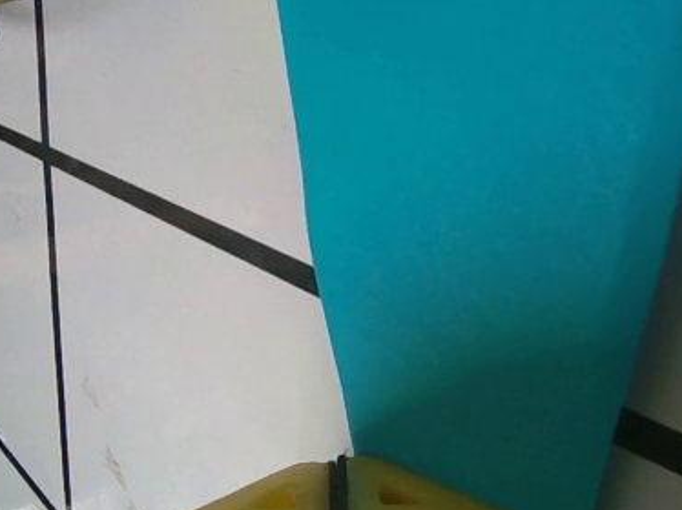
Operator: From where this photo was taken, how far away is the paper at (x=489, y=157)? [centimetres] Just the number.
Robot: 6.9
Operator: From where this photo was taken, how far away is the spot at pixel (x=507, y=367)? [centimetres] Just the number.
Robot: 7.3
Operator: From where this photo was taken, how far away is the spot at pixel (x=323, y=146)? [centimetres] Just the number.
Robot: 8.5
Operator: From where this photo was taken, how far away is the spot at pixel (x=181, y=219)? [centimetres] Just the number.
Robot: 11.8
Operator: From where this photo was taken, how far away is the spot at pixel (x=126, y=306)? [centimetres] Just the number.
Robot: 13.8
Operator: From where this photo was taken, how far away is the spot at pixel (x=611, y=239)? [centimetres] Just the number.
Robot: 6.3
